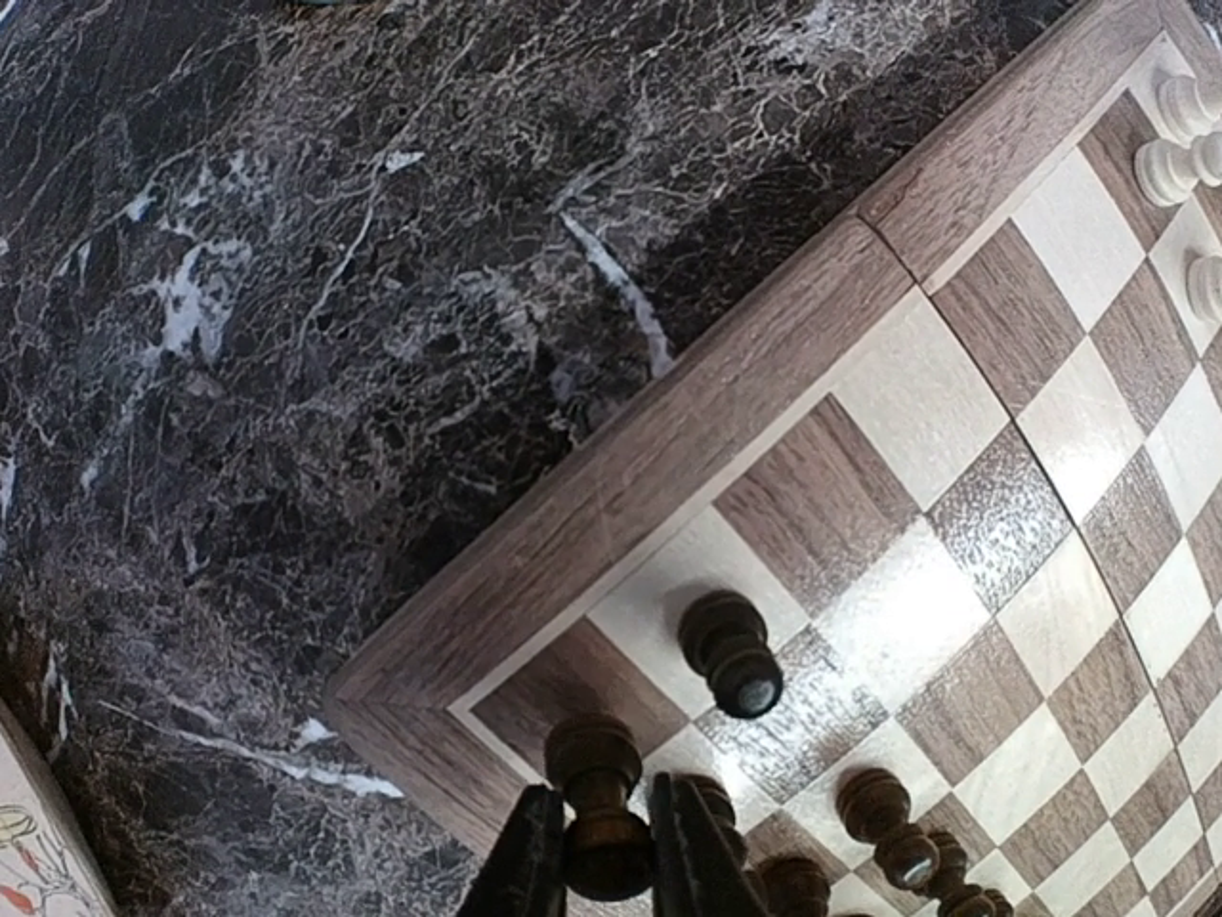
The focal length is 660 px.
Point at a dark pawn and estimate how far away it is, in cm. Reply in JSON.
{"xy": [722, 631], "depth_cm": 10.5}
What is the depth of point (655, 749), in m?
0.119
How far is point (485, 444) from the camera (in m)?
0.141
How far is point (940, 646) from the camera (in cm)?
11.8
